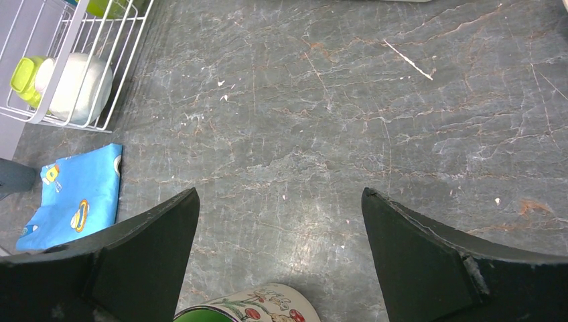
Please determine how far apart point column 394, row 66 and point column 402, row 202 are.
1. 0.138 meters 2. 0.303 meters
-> 1.
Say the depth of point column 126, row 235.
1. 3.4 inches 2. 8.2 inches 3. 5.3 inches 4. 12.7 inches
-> 1.
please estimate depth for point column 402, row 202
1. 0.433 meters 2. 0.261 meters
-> 2.
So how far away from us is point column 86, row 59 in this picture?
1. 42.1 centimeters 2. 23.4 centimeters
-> 1.
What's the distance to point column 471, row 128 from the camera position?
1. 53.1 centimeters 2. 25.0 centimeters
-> 2.
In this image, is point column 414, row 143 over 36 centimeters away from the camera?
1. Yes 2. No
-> 2.
